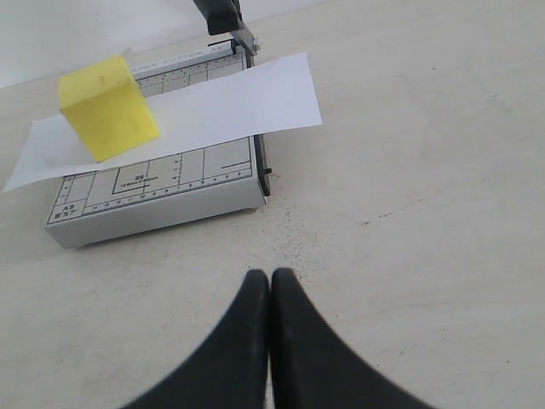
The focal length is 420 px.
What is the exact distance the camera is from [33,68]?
628 mm

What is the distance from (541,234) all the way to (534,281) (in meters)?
0.037

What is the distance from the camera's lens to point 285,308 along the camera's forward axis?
0.093m

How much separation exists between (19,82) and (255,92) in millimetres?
444

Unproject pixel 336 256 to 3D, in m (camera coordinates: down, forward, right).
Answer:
(0.050, 0.300, 0.047)

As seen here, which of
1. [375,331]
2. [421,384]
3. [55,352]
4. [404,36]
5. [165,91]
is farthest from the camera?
[404,36]

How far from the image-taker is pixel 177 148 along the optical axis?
1.214 feet

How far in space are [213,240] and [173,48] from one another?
368 millimetres

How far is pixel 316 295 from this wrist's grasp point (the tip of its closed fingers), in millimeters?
171

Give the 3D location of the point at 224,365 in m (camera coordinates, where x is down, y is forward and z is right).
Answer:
(0.030, 0.071, -0.008)

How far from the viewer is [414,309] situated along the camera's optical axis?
26.1 cm

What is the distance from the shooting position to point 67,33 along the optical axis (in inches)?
23.42

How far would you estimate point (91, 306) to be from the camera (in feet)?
1.055

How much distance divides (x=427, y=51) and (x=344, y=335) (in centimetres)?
32.3

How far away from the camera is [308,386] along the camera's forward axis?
0.212 feet

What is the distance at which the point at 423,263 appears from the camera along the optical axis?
281 mm

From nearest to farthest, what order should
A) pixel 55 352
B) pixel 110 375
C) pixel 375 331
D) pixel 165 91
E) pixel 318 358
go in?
pixel 318 358 → pixel 375 331 → pixel 110 375 → pixel 55 352 → pixel 165 91

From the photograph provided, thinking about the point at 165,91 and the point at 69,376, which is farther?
the point at 165,91

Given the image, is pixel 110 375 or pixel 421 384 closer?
pixel 421 384

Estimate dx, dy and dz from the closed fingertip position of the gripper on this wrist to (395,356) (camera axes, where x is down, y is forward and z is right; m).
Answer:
(0.067, 0.125, 0.072)

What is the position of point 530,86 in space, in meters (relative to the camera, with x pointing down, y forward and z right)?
(-0.088, 0.373, 0.228)

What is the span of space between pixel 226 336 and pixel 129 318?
0.253m

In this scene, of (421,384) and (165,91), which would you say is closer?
(421,384)

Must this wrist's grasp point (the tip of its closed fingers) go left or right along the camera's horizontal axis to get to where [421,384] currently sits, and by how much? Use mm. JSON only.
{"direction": "right", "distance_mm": 82}

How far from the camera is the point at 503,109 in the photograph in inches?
14.23

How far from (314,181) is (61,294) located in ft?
0.734

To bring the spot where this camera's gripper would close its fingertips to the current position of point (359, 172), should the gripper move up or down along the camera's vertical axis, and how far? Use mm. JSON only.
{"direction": "up", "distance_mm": 43}
